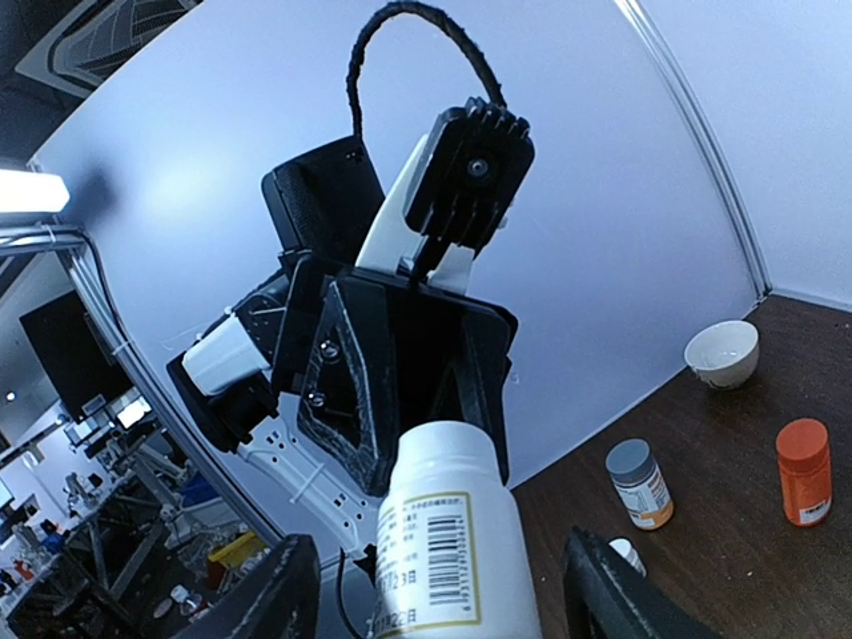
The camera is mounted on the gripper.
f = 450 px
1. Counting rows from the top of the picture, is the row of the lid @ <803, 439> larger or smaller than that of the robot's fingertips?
smaller
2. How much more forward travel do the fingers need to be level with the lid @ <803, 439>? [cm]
16.7
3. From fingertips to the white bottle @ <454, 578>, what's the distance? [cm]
2.0
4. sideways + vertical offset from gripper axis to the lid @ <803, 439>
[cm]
right: 32.9, then down: 13.4
